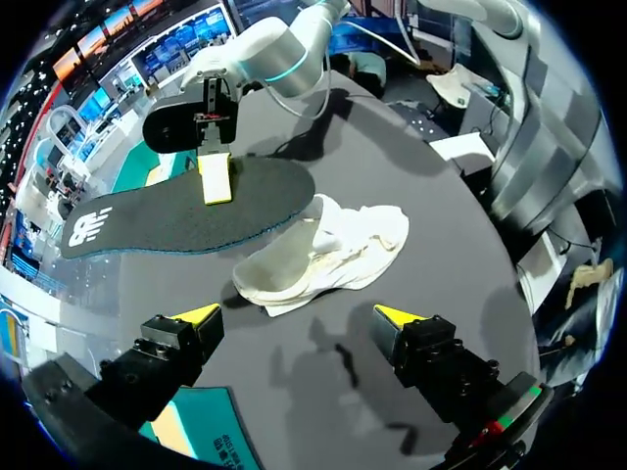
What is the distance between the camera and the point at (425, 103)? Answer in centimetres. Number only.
164.5
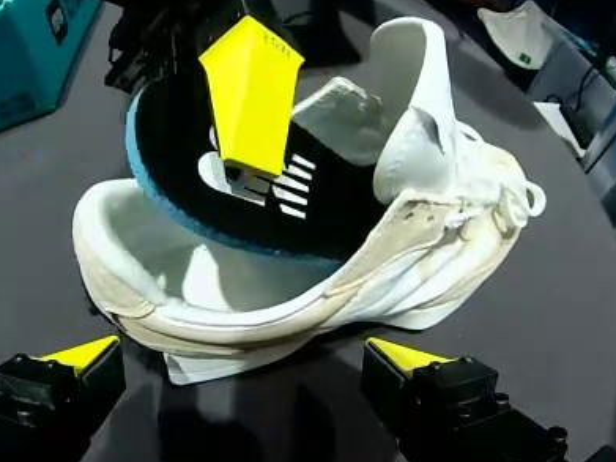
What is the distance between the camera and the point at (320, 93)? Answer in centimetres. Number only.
13.0
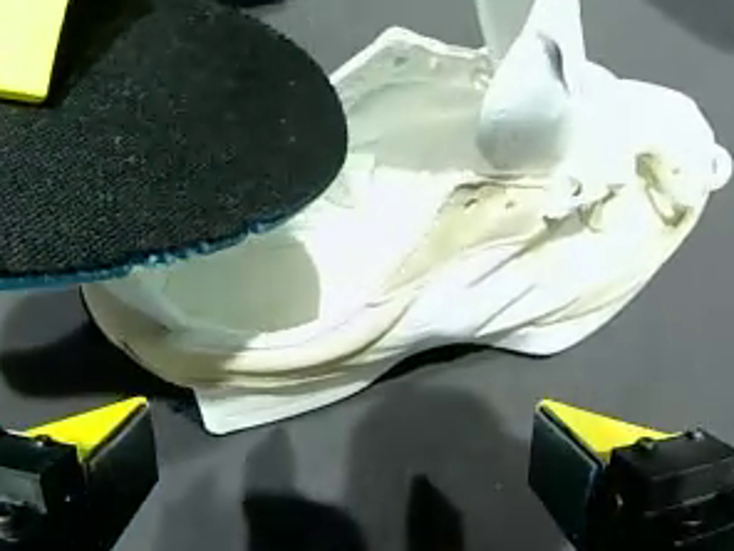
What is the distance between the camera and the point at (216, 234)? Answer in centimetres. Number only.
9.4
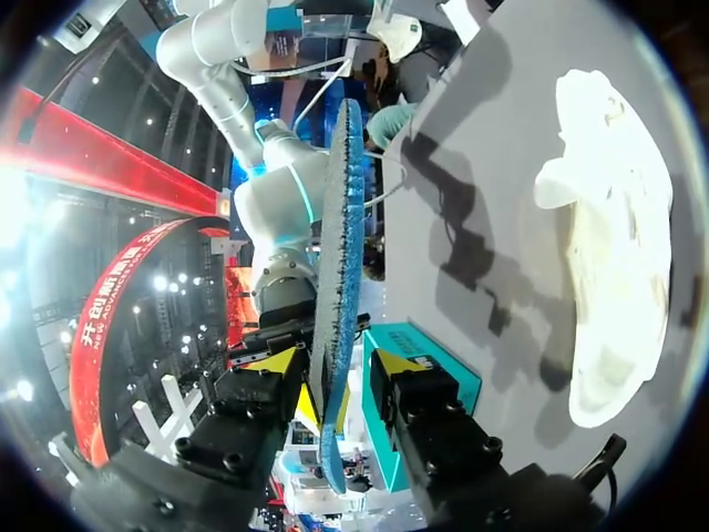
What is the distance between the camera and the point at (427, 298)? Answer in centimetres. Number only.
55.9
